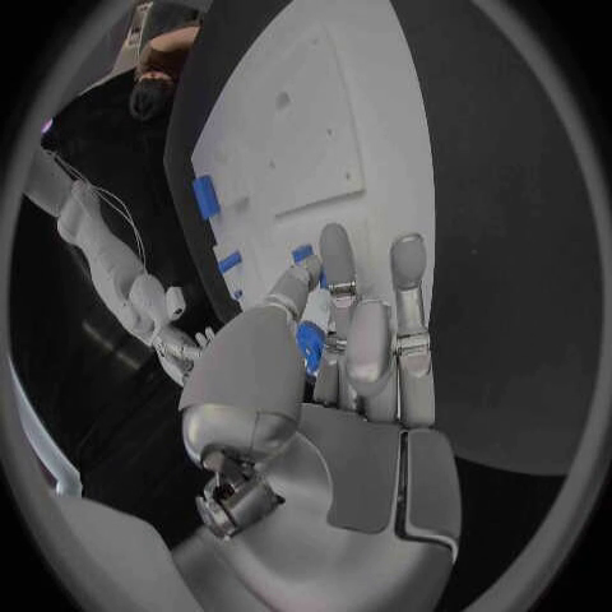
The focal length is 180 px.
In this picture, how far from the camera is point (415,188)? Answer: 94 mm
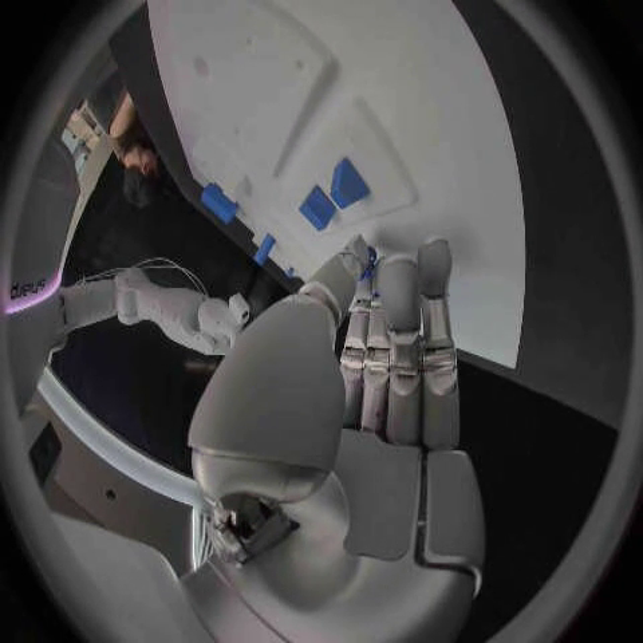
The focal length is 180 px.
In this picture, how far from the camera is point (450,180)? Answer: 63 mm
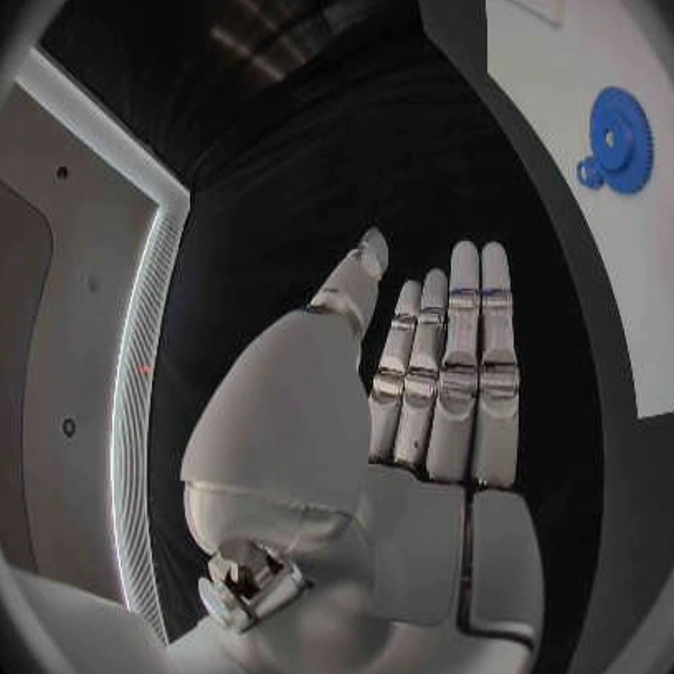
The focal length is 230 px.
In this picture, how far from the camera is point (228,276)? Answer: 965 mm
